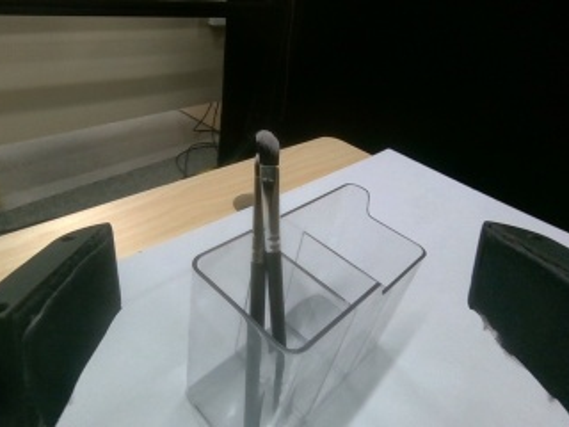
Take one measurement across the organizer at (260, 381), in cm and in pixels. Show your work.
Real span ≈ 14.9 cm
Edge pixels: (193, 401), (368, 214)
Span in the image = √((368 - 193)² + (401 - 214)²) = 256 px
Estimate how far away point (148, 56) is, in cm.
141.0
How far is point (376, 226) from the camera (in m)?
0.240
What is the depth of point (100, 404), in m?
0.205
